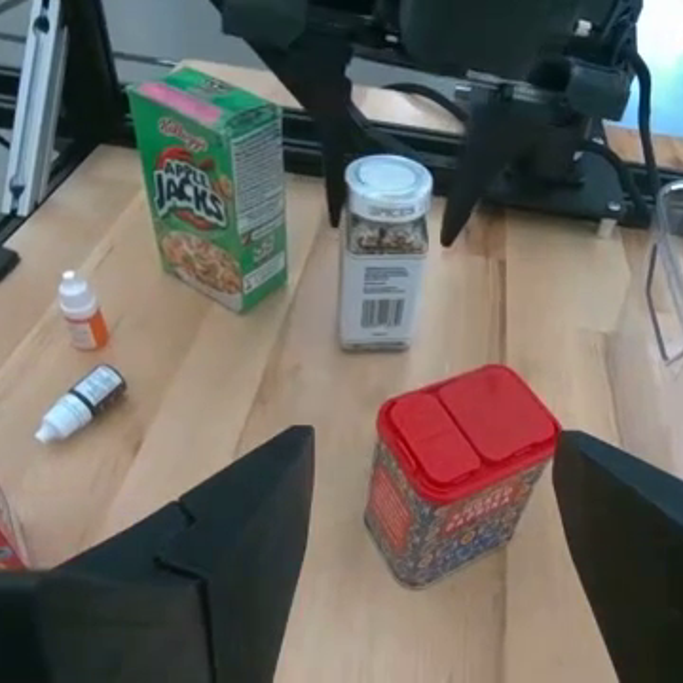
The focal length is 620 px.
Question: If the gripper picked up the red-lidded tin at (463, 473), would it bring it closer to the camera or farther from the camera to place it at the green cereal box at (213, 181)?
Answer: farther

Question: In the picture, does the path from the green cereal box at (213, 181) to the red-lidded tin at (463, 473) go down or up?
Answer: down

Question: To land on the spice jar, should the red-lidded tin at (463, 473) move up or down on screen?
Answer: up

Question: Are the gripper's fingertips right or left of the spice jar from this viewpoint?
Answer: right

